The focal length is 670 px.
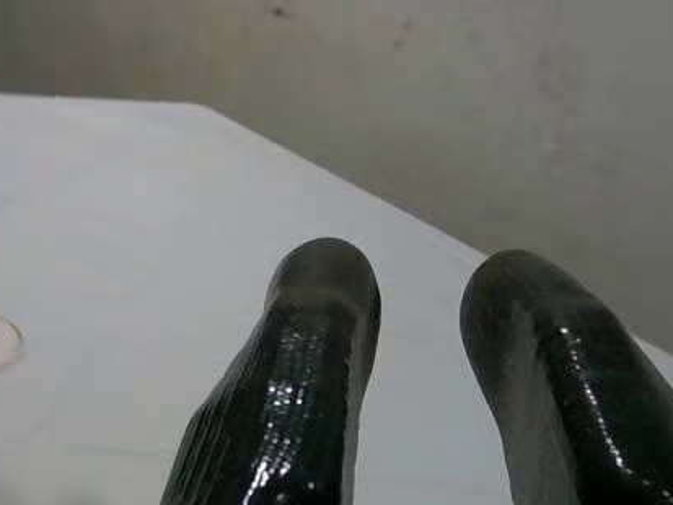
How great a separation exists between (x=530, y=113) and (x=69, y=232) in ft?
1.534

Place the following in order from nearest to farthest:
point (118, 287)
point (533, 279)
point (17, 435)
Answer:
point (533, 279) → point (17, 435) → point (118, 287)

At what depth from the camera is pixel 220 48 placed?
944mm

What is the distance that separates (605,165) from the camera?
24.16 inches

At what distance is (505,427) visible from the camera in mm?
88

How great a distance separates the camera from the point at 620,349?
2.75 inches

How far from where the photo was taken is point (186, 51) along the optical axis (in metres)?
0.996

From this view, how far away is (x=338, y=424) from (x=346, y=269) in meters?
0.027

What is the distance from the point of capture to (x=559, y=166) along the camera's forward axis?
65.6 centimetres

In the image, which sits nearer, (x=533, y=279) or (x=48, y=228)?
(x=533, y=279)

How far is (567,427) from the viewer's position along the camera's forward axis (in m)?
0.065

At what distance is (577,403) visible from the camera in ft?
0.214

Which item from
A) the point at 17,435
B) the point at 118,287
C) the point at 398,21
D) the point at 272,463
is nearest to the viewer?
the point at 272,463

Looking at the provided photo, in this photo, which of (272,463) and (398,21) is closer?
(272,463)

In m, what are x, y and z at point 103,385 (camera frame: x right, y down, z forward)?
(-0.101, 0.058, 0.299)

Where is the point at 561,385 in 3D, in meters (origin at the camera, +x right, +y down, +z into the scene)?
(0.023, 0.014, 0.068)

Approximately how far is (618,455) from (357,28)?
806 millimetres

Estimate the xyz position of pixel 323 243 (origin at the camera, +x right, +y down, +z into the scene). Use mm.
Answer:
(-2, -1, 94)

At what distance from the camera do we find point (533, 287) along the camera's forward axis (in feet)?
0.269

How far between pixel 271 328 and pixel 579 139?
622mm

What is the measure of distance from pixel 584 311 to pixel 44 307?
0.319 m

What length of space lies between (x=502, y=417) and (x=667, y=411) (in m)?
0.027

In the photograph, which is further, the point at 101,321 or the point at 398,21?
the point at 398,21
